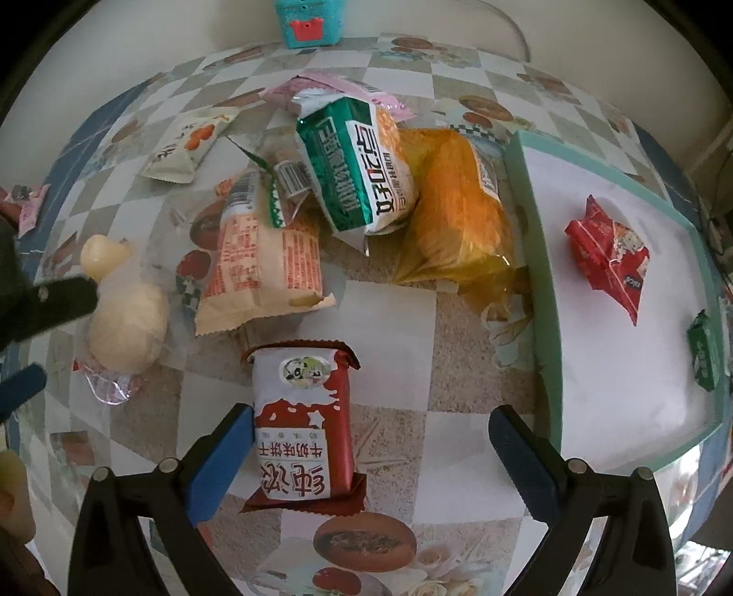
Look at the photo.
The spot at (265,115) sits 18 cm from the camera.
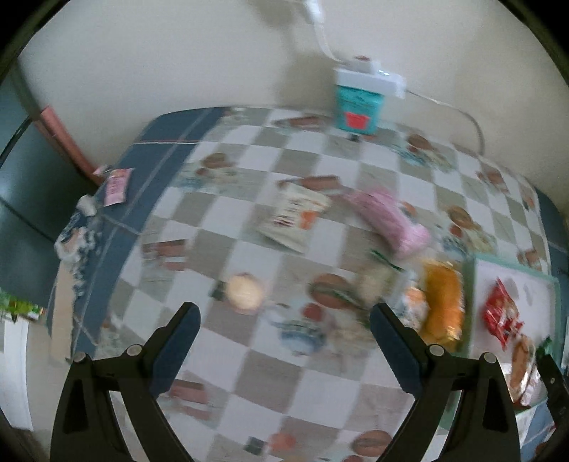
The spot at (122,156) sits 45 cm from the camera.
